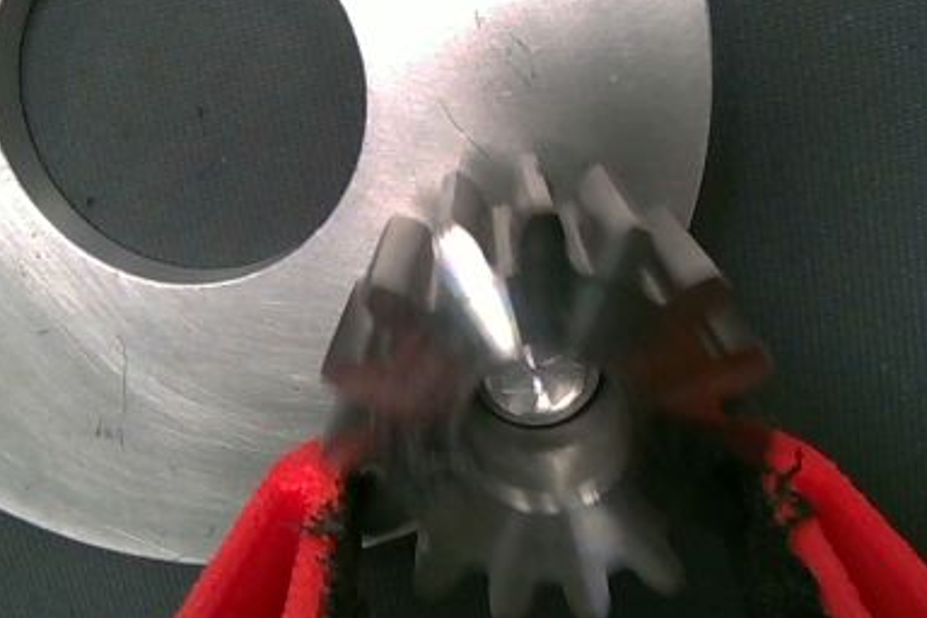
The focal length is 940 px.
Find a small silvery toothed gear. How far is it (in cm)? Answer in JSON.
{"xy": [520, 334], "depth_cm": 8.0}
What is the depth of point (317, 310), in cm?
12.7
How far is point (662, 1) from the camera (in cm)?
11.3
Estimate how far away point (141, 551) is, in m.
0.138
